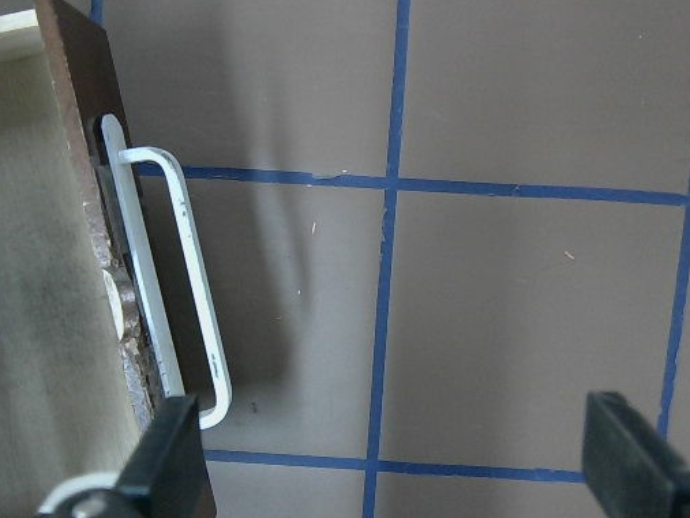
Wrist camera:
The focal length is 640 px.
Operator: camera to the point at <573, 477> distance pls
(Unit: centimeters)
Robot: It's roughly 53.2 cm from the lens.
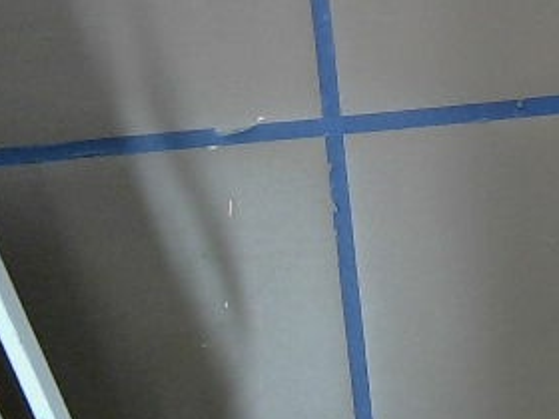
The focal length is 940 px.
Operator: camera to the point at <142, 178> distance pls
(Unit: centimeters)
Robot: It's roughly 51.8 cm from the lens.
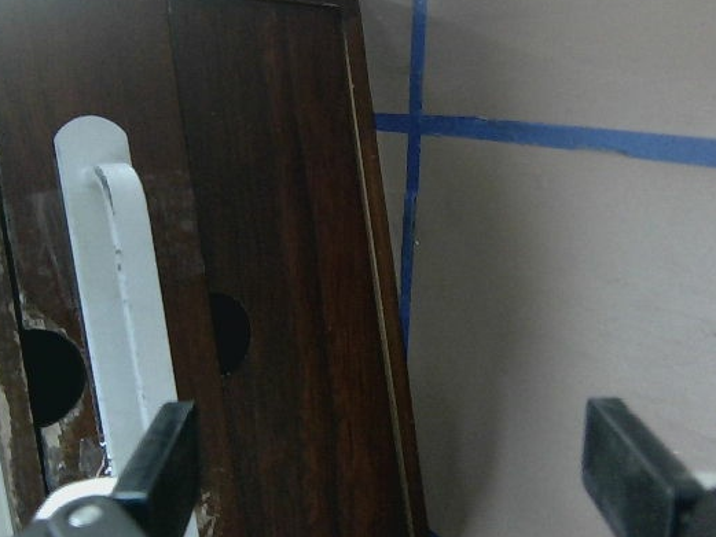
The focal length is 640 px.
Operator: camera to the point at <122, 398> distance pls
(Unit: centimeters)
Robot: It's roughly 25.8 cm from the lens.
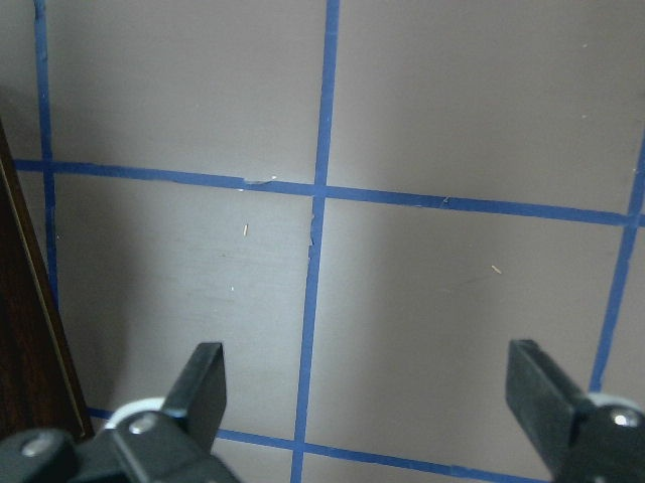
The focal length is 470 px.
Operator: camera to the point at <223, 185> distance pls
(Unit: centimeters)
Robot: It's roughly 38.6 cm from the lens.
